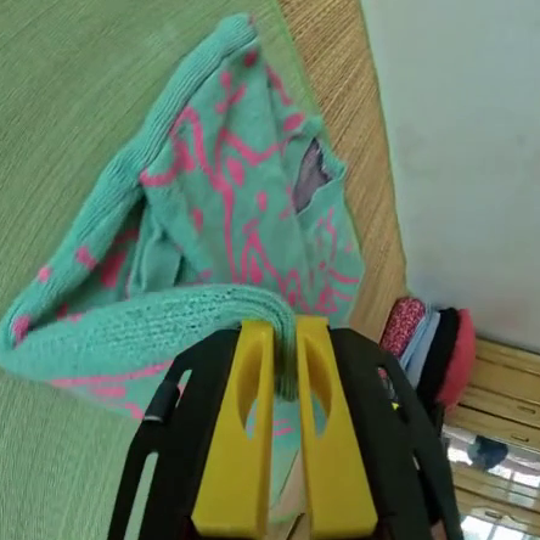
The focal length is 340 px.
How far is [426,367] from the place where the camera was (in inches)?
46.50

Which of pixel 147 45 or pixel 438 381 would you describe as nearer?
pixel 147 45

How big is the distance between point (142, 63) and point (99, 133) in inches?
3.54

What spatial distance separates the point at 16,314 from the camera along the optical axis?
0.244 metres

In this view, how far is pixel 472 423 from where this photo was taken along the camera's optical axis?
1.382 meters

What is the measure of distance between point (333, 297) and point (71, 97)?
1.995 ft

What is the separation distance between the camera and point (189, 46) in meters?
0.354

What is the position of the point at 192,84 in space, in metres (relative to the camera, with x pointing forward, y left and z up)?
(0.327, 0.079, 0.193)

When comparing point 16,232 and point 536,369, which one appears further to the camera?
point 536,369

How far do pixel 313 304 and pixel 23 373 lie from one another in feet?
1.602

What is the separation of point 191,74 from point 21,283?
25.8cm

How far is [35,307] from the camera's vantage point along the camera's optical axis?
0.253 meters

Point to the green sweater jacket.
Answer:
[220,212]

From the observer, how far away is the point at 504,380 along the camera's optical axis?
142.6 cm

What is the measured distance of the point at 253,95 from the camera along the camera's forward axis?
16.22 inches

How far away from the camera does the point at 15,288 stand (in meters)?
0.253

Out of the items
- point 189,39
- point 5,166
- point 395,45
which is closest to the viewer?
point 5,166

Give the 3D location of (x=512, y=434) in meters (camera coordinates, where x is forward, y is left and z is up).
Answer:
(1.277, -1.195, -0.759)
